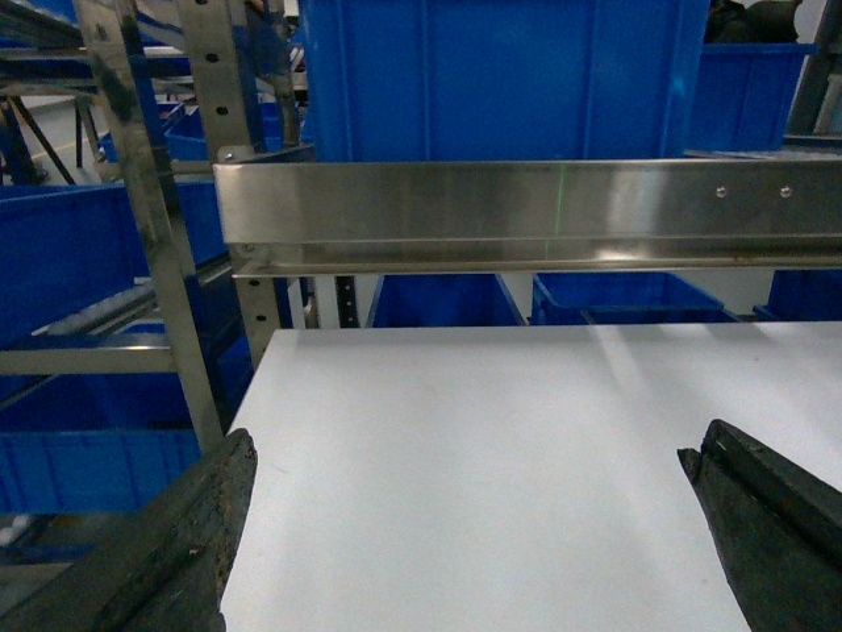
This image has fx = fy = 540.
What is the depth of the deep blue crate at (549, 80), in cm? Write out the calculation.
Real size: about 32.0 cm
Edge pixels: (308, 80), (695, 80)
Size in pixels = 695 - 308 = 387 px
Depth = focal length * real size / size in pixels = 540 * 32.0 / 387 = 44.7 cm
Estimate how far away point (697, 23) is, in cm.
42.1
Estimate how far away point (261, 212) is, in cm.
46.7
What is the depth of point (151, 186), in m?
0.558
